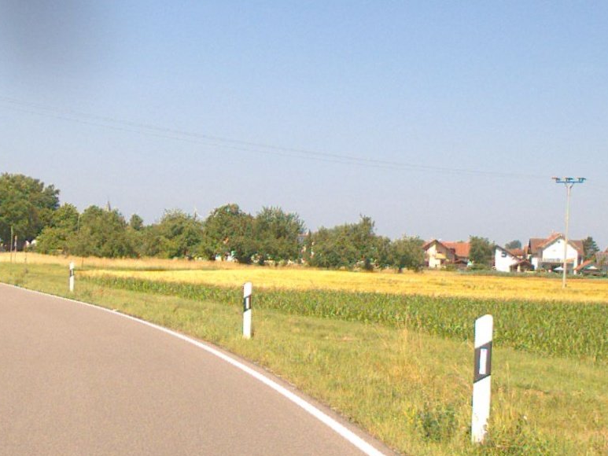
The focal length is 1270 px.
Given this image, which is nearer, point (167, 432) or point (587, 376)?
point (167, 432)

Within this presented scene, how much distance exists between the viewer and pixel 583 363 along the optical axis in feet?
93.8

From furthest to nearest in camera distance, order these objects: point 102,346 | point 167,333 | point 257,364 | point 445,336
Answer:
point 445,336
point 167,333
point 102,346
point 257,364

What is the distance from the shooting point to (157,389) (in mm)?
14431

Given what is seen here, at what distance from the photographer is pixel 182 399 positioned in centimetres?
1347

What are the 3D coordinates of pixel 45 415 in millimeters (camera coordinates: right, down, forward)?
(-2486, 1714, 12084)

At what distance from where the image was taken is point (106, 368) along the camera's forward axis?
17.2 meters

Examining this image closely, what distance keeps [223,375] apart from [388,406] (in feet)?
13.2

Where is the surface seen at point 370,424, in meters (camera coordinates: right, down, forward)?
(0.59, 1.69, 11.44)

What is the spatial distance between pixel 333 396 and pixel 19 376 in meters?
4.48

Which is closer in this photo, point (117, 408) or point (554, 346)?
point (117, 408)

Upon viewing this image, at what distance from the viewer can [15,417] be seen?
1179 cm

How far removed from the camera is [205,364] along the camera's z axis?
17855 mm

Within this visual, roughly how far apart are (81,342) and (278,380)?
24.8ft

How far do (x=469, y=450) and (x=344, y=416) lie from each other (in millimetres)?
3055

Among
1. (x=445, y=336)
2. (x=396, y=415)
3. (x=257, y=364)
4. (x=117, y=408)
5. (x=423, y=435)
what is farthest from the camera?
(x=445, y=336)

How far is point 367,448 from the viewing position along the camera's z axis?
1004 centimetres

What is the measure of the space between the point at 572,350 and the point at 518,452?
23.6m

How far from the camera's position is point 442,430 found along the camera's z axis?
10053 mm

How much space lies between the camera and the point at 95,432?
1079cm

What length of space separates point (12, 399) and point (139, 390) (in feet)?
5.25

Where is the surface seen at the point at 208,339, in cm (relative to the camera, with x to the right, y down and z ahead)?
(-171, 190, 2276)

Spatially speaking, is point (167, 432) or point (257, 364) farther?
point (257, 364)
